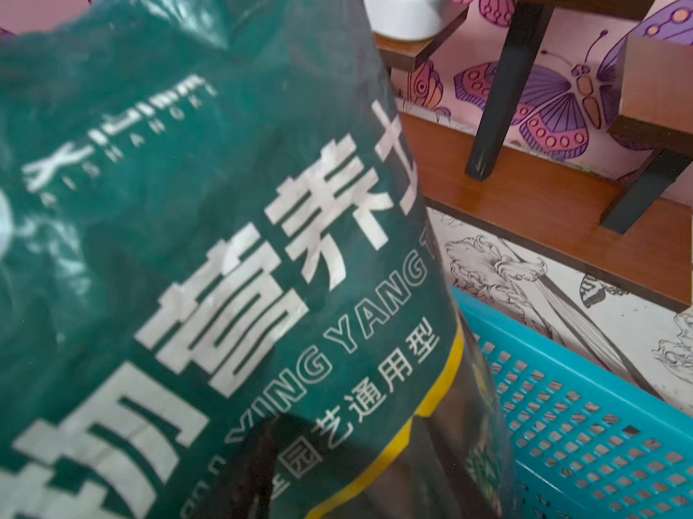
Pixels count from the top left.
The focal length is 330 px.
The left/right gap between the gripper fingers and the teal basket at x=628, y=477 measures 17.8 cm to the right.
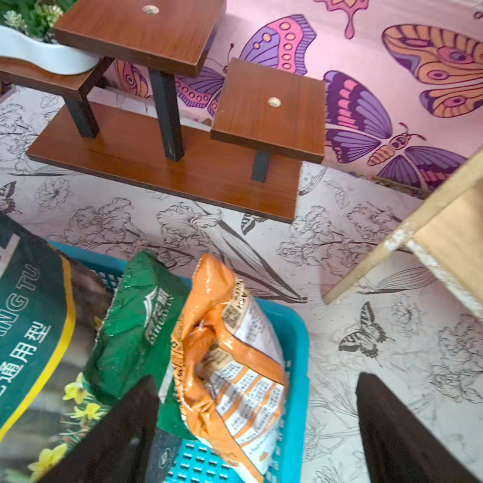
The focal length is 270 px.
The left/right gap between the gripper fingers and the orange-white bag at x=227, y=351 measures 2.7 cm to the left.
